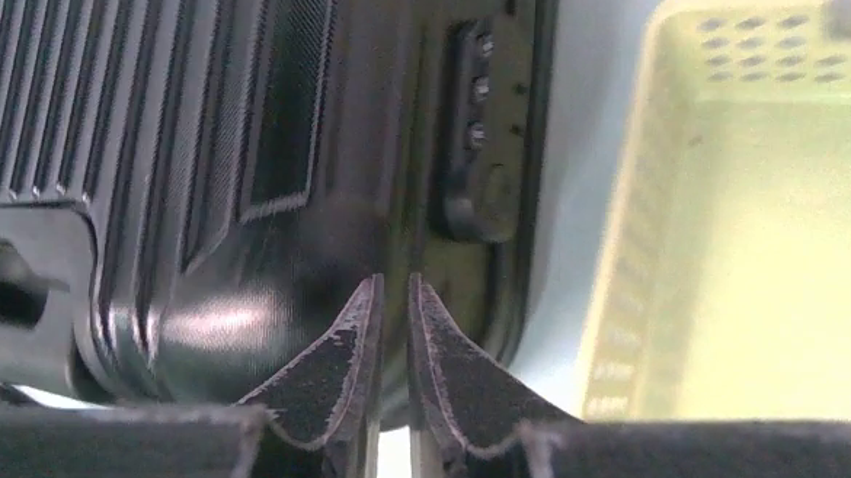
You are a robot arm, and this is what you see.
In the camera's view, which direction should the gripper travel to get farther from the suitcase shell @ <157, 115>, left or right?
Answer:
right
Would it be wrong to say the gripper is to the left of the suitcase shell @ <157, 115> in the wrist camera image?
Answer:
yes
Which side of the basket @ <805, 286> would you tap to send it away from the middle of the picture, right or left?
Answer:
left
